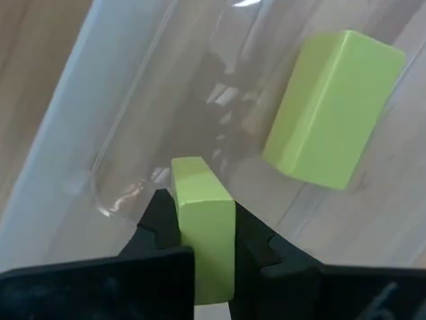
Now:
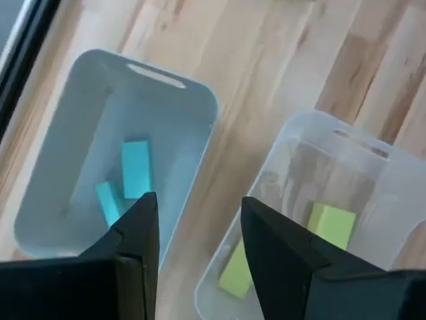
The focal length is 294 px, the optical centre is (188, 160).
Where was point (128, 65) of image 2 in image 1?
out of view
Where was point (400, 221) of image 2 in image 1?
[423, 96]
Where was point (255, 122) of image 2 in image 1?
out of view
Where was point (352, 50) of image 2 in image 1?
out of view
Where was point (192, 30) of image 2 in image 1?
out of view
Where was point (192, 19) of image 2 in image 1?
out of view
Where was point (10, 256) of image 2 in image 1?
out of view
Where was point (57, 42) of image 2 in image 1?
out of view
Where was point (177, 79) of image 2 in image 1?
out of view
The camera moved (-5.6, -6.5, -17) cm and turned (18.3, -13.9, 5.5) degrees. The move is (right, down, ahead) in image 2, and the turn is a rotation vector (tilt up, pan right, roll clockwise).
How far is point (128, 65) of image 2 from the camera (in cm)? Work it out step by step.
In image 1: out of view, so can't triangulate
Depth by eye ~ 27.2 cm
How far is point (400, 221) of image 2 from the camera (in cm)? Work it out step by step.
In image 1: (423, 96)
Lens distortion: small
With the camera's turn undone = (423, 96) rotated by (-18.3, 13.9, -5.5) degrees = (553, 156)
Parallax in x = 553 - 400 = 153 px
Pixels from centre = 553 - 188 = 365 px
Depth = (focal length * move right - pixels from centre * move ahead) / parallax = (294 * (-5.6) - 365 * (-17)) / 153 = (-1646.4 - (-6205)) / 153 = 4558.6 / 153 = 29.8 cm
